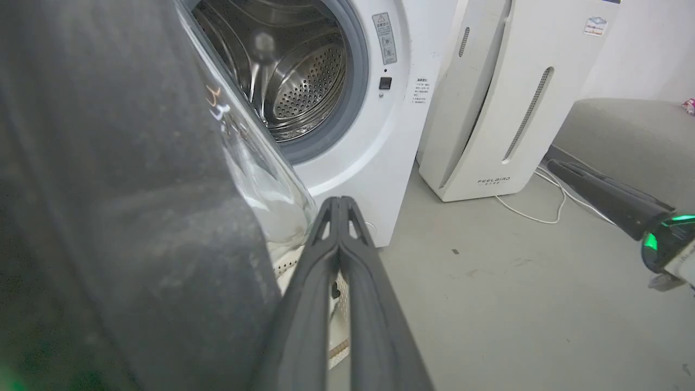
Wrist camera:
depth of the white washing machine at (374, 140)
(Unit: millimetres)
Around 560 mm.
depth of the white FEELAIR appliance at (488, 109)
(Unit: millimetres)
Around 760 mm.
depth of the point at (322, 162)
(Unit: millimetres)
Around 563 mm.
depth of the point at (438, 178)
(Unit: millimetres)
Around 1007 mm.
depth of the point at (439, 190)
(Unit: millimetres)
Around 1008 mm.
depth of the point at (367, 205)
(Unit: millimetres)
Around 648 mm.
